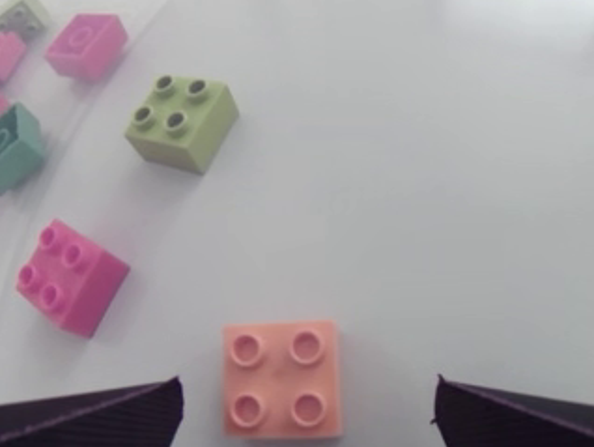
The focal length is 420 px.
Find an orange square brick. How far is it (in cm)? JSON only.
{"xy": [281, 356], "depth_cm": 11.1}
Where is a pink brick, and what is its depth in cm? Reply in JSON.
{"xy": [70, 277], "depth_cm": 12.9}
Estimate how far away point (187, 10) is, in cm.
19.1
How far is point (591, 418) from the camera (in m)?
0.055
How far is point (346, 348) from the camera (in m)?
0.128
